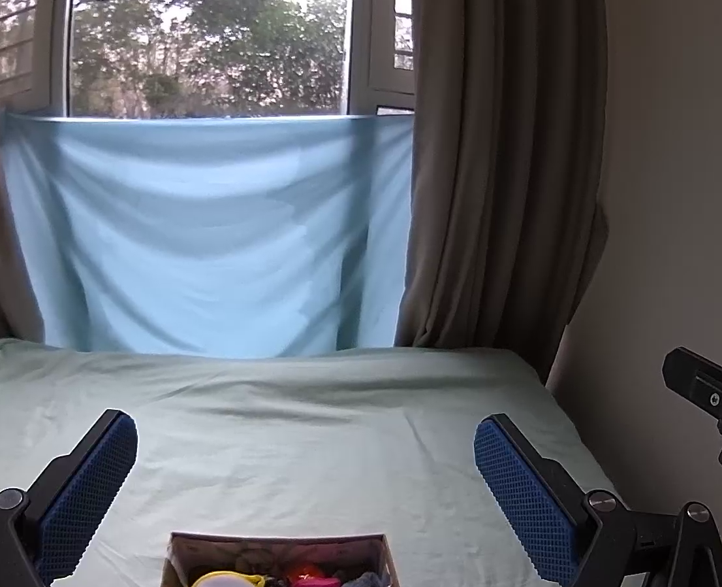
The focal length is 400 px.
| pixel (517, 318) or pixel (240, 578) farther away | pixel (517, 318) |
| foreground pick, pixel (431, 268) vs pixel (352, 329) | pixel (431, 268) |
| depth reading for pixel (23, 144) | 76.5 centimetres |
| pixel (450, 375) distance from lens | 98.7 centimetres |
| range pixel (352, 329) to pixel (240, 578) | 83.2 centimetres |
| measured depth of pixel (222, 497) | 63.7 centimetres |
